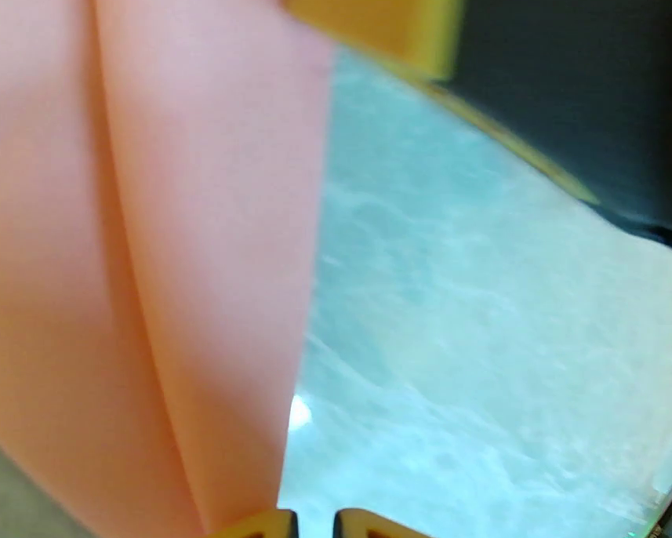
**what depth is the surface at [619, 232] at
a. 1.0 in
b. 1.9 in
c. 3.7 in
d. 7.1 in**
d

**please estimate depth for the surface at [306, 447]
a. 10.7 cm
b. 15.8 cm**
a

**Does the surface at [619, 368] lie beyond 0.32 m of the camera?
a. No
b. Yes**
a

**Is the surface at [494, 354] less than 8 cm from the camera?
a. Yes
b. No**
b

